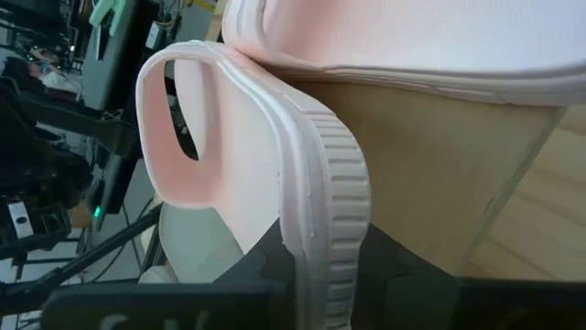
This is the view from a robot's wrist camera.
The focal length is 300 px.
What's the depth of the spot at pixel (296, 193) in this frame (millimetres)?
I'd say 86 mm.
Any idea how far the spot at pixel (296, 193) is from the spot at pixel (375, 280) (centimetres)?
About 3.1 cm apart.
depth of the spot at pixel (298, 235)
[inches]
Somewhere near 3.2 in.
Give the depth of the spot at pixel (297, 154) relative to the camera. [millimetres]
The depth is 90 mm.
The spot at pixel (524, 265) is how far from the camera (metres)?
Estimated at 0.211 m.
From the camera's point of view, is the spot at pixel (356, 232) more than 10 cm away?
nope
